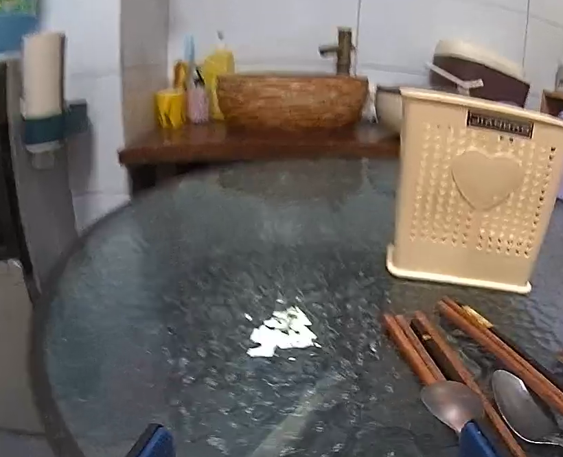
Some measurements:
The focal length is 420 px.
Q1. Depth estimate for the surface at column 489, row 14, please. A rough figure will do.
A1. Roughly 1.18 metres.

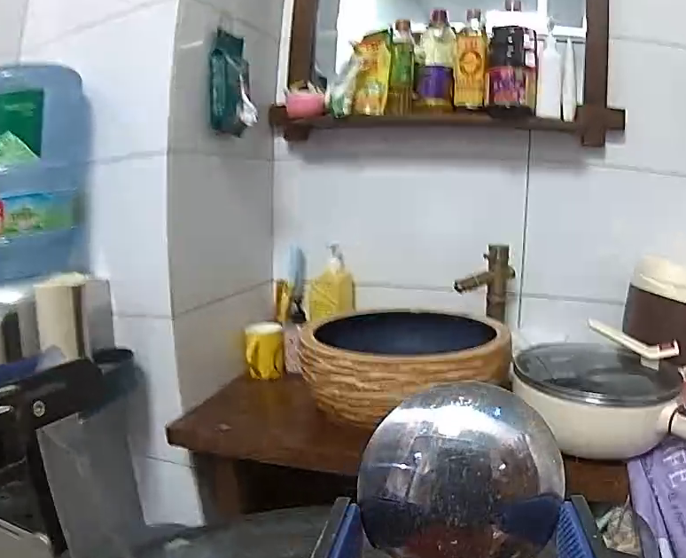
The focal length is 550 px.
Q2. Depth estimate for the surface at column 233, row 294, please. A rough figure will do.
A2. Roughly 1.17 metres.

